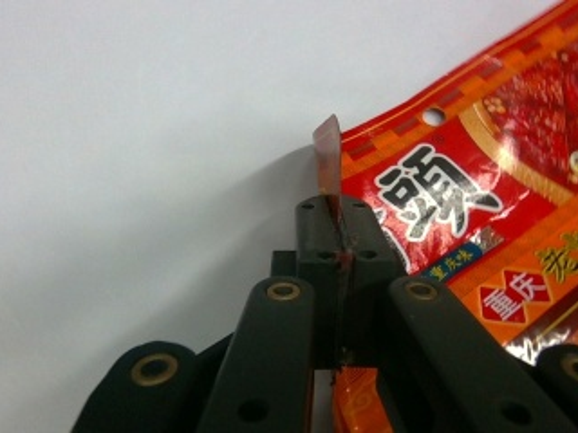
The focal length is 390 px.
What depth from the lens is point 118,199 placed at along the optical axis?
0.122 meters

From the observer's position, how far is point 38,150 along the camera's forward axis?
0.420 ft

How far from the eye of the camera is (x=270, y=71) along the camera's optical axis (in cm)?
15.0

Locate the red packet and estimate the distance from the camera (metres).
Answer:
(488, 181), 0.122 metres

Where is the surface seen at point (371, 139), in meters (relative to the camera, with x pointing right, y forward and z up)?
(0.027, 0.128, 0.025)

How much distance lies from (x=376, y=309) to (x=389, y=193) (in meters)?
0.045

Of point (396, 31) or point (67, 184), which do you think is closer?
point (67, 184)

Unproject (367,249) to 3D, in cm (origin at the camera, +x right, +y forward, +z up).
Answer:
(1.6, 8.2, -0.7)

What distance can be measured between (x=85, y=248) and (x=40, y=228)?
0.61 inches

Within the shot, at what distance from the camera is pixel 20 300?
0.352 feet

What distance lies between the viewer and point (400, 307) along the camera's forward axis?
2.68 inches

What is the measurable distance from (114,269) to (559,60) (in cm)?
18.6

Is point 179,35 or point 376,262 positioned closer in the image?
point 376,262

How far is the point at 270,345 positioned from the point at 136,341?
0.203 ft

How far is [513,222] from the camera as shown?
0.375 feet

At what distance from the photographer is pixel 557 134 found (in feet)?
0.445

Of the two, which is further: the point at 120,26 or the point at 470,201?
the point at 120,26

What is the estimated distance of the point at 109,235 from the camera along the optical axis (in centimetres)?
11.7
